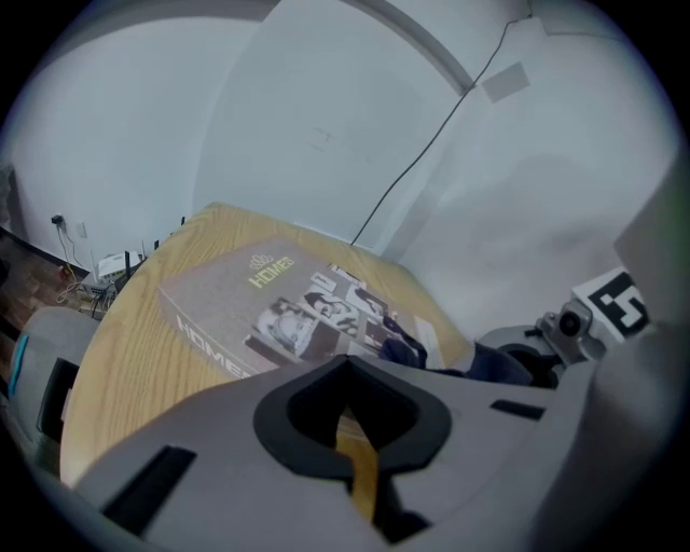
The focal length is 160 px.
In this image, pixel (313, 210) is behind pixel (297, 352) by roughly 41.1 cm.
The distance between the lens and pixel (240, 317) is 10.1 cm.
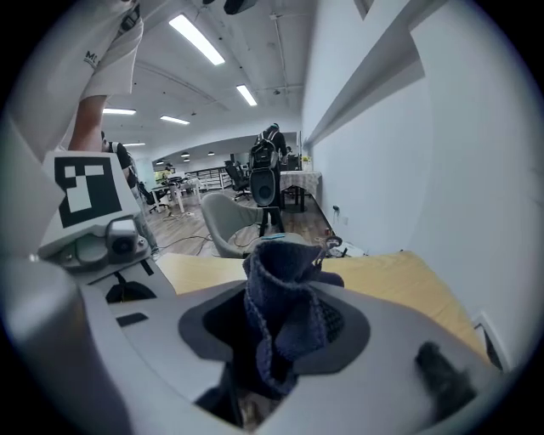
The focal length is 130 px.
In this image, pixel (223, 120) is behind pixel (301, 211) by roughly 122.2 cm.
The distance between the lens and pixel (305, 160) is 253.2 cm.
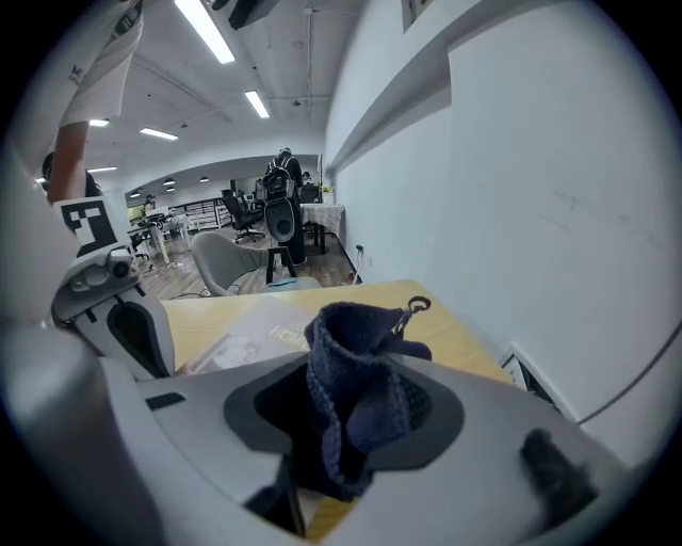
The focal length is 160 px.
In this image, pixel (380, 208) is behind pixel (352, 290) by roughly 80.1 cm.
The distance between the lens and pixel (370, 391) is 6.6 cm.
